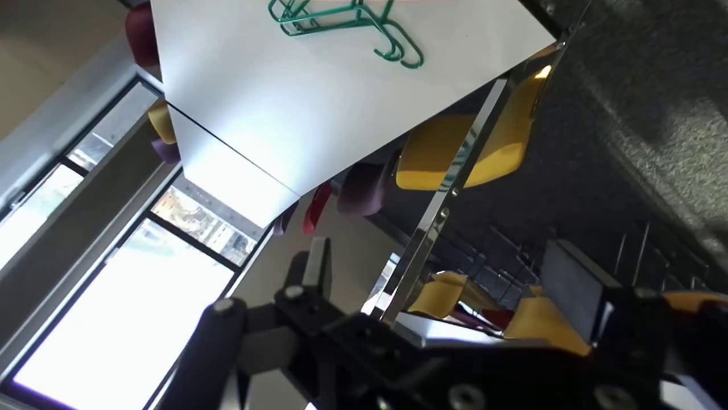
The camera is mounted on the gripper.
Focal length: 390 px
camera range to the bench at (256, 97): 4.1 ft
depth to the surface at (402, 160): 3.9 ft
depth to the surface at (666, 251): 6.7 ft
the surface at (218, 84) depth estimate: 4.3 ft
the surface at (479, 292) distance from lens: 9.0 ft
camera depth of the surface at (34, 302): 9.2 ft
